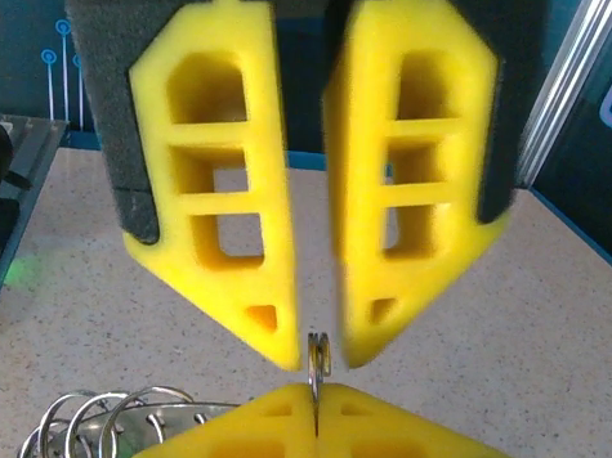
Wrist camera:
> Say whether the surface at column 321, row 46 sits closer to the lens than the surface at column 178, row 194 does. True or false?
false
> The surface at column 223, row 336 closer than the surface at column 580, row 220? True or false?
true
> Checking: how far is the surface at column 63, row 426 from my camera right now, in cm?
approx. 32.0 cm
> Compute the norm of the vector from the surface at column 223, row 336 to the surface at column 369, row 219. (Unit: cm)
approx. 36.0 cm
